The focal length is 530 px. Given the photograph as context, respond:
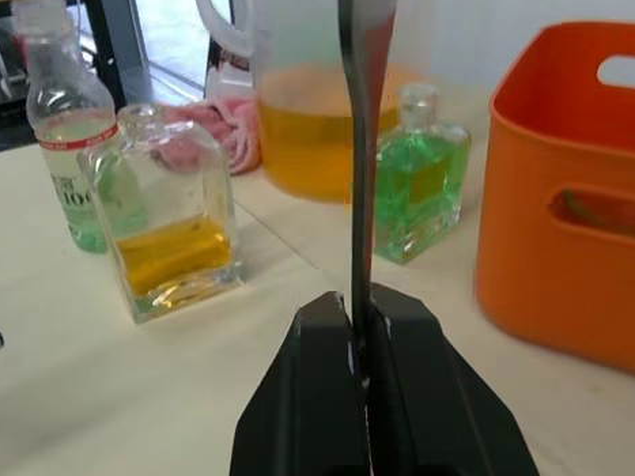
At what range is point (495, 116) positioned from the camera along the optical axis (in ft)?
0.989

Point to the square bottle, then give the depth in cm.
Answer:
[167,215], 36.2 cm

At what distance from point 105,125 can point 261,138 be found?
16.9 cm

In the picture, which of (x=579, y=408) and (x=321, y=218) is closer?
(x=579, y=408)

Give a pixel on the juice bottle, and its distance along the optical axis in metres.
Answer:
(71, 140), 0.405 metres

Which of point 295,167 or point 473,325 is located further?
point 295,167

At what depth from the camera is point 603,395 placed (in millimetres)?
320

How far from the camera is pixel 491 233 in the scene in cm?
33.4

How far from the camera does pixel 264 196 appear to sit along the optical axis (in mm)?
530

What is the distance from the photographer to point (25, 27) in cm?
37.2

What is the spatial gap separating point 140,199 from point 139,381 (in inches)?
4.69

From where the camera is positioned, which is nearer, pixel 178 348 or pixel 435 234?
pixel 178 348

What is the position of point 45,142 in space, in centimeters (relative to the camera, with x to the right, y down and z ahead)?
(-21.0, -7.4, 40.6)

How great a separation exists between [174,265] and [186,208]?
0.146 ft

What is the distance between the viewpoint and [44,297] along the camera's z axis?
1.326 feet

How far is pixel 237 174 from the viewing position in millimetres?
566

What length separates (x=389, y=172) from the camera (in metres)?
0.410

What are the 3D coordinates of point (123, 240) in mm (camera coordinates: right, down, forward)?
(-132, 1, 356)

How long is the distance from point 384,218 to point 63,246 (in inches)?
10.97
